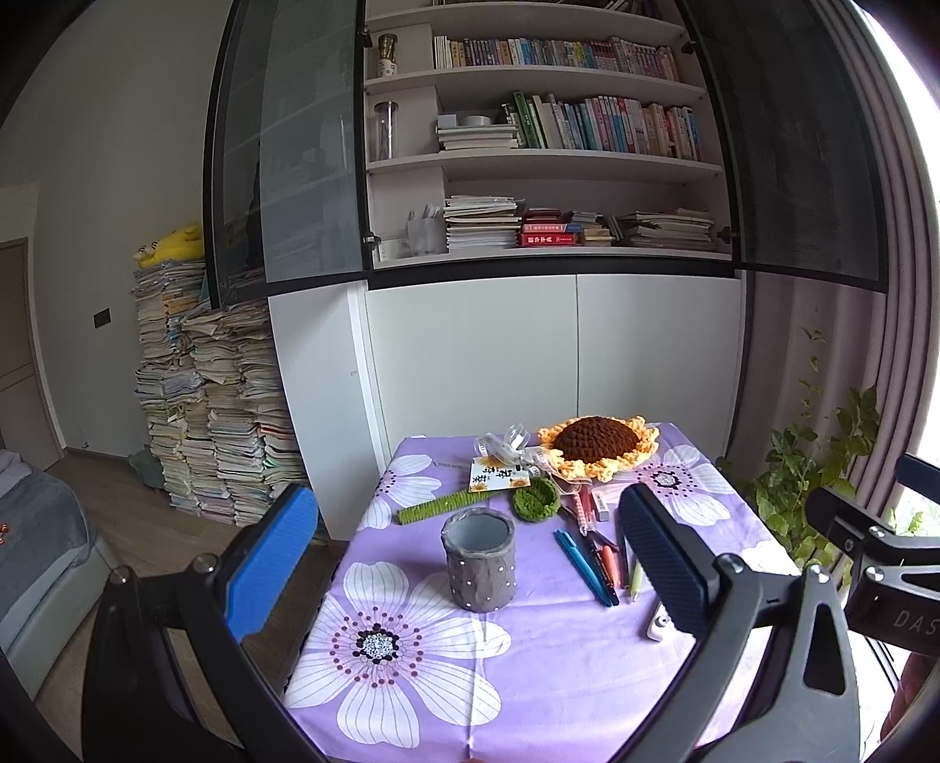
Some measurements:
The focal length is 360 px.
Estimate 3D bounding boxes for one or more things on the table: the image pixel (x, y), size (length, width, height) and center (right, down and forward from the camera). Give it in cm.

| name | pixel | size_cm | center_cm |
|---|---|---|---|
| gray cup | [479, 543] | [7.1, 6.8, 9.8] | [1.0, 19.5, 34.4] |

